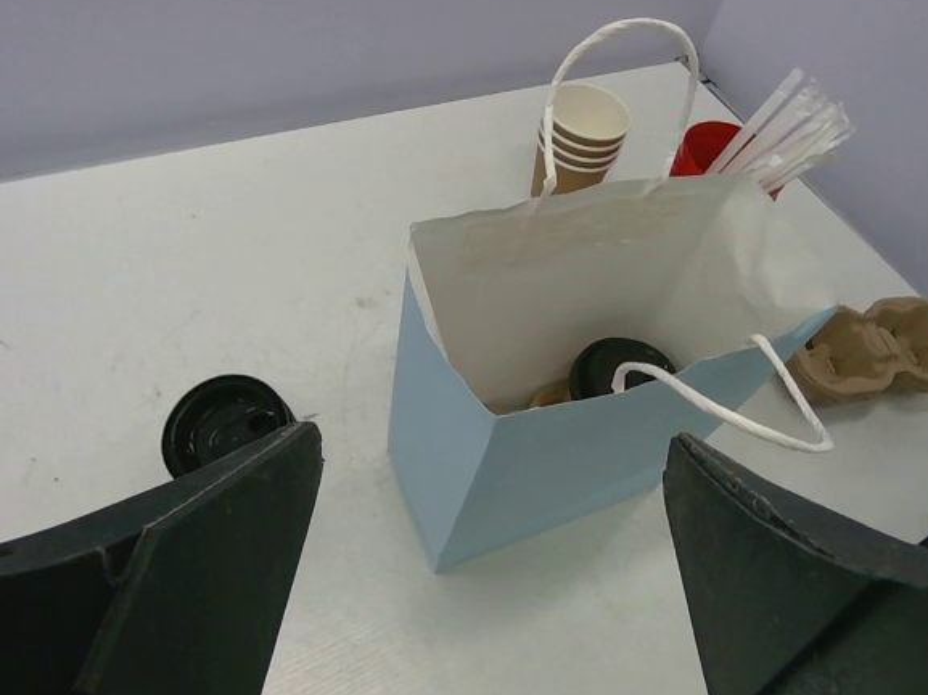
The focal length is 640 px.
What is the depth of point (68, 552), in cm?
7.4
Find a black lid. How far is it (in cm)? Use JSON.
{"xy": [230, 411], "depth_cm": 47.1}
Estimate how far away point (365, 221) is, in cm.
65.9
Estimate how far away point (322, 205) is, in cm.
65.8
